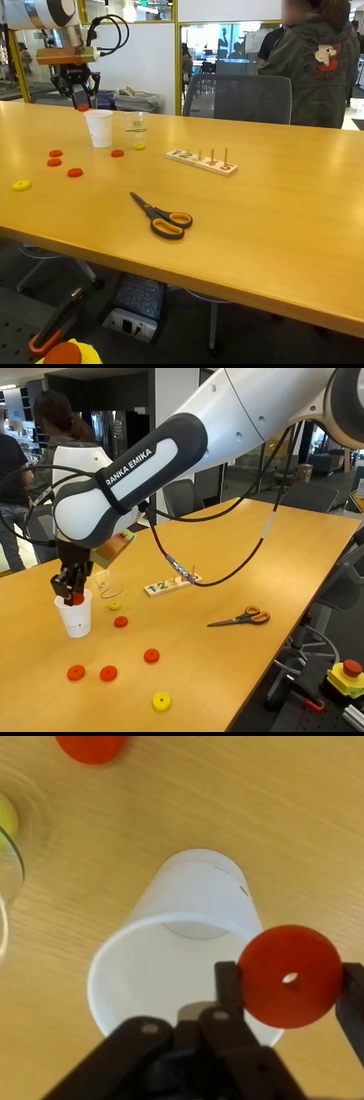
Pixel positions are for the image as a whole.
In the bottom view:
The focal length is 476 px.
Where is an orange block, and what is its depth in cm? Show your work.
Position in the image: (289, 953)
Opposite edges: (284, 925), (299, 1027)
Size in pixels = sqrt((299 - 284)**2 + (1027 - 925)**2) = 103 px
Real size ~ 3.6 cm
Depth = focal length * real size / size in pixels = 476 * 3.6 / 103 = 16.6 cm
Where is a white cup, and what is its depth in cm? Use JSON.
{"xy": [199, 893], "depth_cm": 20.9}
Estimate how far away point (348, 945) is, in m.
0.319
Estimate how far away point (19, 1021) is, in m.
0.368
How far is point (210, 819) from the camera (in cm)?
27.8
